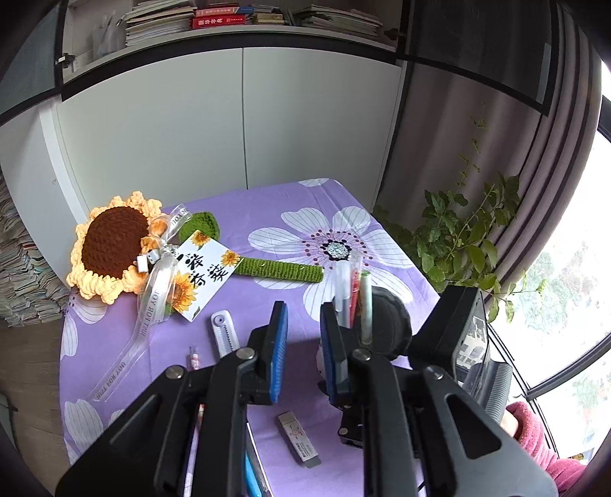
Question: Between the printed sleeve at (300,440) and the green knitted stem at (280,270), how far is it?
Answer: 21.1 centimeters

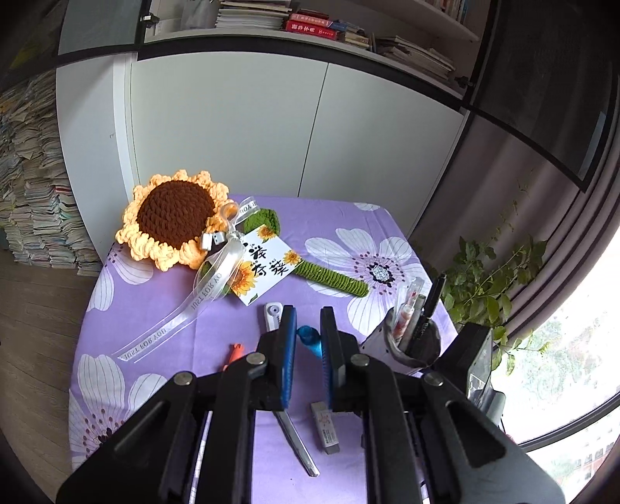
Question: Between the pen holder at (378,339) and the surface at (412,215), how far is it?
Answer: 85.0 centimeters

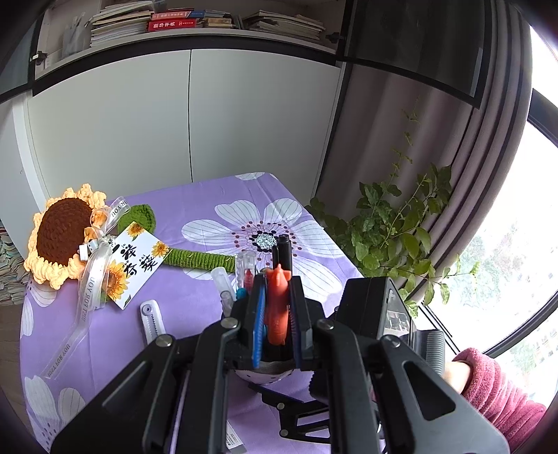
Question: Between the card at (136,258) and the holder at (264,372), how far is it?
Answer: 23.1 centimeters

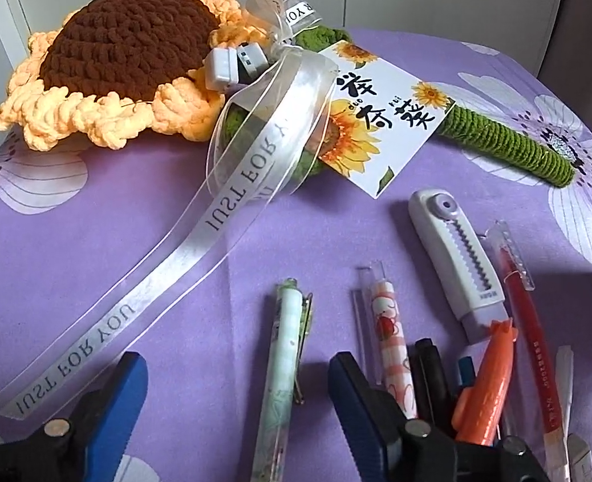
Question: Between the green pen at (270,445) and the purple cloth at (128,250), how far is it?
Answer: 11.0 centimeters

